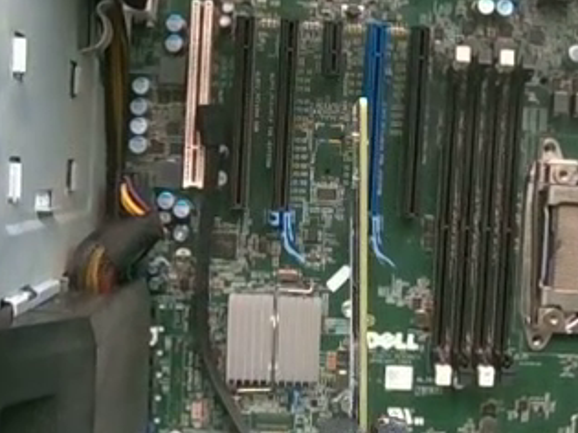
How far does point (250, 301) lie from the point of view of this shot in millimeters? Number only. 342
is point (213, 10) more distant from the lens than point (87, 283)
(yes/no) Yes.
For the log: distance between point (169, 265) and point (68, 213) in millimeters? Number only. 74
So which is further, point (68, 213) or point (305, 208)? point (305, 208)
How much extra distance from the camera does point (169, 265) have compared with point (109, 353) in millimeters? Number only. 97
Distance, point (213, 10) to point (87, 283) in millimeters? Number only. 141
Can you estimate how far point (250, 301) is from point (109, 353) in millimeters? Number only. 101
